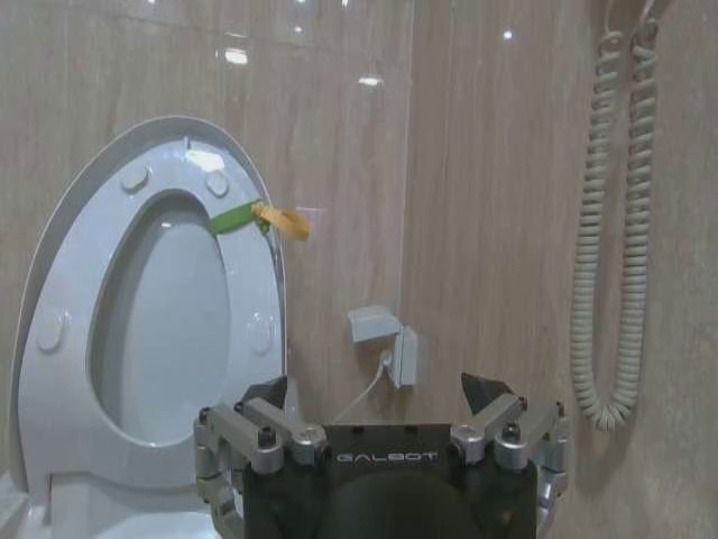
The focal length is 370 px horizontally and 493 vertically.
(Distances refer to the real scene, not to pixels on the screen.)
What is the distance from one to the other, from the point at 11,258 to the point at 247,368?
645 mm

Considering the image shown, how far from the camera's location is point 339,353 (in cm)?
95.1

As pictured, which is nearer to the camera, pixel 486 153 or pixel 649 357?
pixel 649 357

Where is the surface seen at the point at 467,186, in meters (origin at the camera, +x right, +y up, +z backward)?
(0.186, 0.114, -0.638)

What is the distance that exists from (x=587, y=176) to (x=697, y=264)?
92mm

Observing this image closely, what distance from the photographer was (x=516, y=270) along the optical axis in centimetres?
49.0

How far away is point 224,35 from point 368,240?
0.514 m

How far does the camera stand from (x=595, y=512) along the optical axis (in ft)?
1.153

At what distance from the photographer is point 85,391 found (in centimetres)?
51.8

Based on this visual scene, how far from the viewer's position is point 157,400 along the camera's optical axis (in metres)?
0.594

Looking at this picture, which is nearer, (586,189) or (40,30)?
(586,189)

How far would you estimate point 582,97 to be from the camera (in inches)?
15.17

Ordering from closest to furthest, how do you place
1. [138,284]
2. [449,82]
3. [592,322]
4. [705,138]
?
[705,138] < [592,322] < [138,284] < [449,82]

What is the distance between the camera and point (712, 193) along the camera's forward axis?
264mm

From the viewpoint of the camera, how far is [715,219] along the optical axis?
262 mm

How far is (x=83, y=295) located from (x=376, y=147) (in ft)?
2.230

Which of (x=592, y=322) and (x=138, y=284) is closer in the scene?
(x=592, y=322)

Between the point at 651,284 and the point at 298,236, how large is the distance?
46.2cm

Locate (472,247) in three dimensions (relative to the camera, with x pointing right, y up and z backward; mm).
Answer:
(187, 32, -608)

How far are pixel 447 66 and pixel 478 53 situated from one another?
13.2 centimetres

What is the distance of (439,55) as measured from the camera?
777 millimetres

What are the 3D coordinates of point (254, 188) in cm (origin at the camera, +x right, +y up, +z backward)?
(-18.9, 11.1, -63.3)

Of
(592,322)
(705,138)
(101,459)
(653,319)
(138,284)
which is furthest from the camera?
(138,284)
